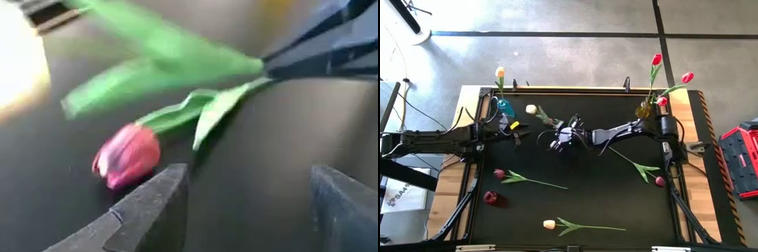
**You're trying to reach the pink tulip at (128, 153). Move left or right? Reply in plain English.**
Left, that's it.

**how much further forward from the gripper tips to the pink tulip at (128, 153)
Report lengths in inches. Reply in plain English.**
5.0 inches forward.

